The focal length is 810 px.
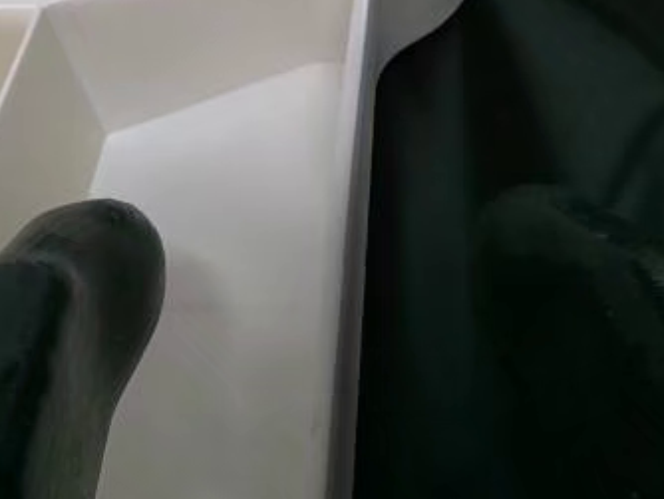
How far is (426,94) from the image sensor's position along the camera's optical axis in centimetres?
14.5

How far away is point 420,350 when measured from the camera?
111mm

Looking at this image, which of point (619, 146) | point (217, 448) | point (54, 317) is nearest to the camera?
point (54, 317)

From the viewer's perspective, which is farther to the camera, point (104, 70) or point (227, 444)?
point (104, 70)

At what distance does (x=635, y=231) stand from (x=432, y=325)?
0.115 ft

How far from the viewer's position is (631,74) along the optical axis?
0.140 m

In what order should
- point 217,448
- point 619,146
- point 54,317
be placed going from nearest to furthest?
point 54,317, point 217,448, point 619,146

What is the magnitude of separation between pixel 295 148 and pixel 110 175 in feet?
0.119

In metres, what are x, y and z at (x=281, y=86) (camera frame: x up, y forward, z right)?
(0.031, 0.149, -0.010)

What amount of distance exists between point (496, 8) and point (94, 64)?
7.7cm

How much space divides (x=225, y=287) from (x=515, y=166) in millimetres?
51

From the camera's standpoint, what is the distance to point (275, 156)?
143mm

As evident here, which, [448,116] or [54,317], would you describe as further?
[448,116]

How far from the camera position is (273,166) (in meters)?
0.142

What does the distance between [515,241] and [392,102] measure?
5.1 cm

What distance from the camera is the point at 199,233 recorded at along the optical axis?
0.449 ft

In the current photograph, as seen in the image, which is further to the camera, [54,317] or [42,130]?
[42,130]

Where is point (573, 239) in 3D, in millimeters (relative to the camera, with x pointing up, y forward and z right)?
(1, 85, 24)

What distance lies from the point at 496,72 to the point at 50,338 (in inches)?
4.06

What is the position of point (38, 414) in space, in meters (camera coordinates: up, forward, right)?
(-0.013, 0.060, -0.022)

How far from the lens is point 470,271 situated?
0.118 meters

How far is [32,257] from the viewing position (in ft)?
0.246

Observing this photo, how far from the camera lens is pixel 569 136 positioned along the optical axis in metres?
0.134
